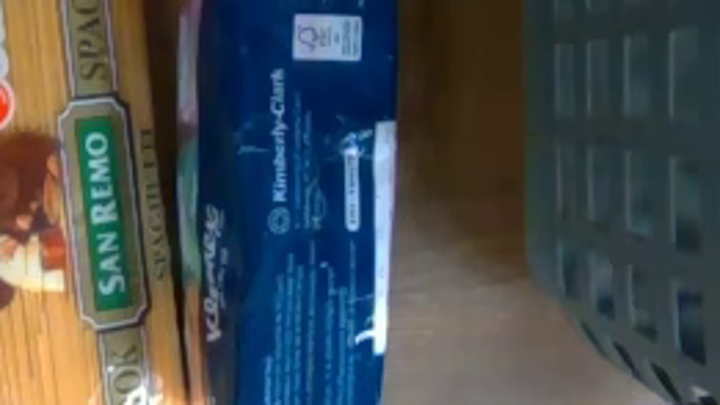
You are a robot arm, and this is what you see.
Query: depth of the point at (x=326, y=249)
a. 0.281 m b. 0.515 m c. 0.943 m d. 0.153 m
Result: a
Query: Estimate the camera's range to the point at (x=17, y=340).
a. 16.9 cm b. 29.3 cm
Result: b
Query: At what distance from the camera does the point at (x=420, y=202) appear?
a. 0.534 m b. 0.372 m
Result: b
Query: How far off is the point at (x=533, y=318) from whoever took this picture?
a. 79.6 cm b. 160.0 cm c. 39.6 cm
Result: c
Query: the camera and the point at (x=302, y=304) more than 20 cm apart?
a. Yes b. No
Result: a
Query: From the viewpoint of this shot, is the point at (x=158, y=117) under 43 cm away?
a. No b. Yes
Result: b
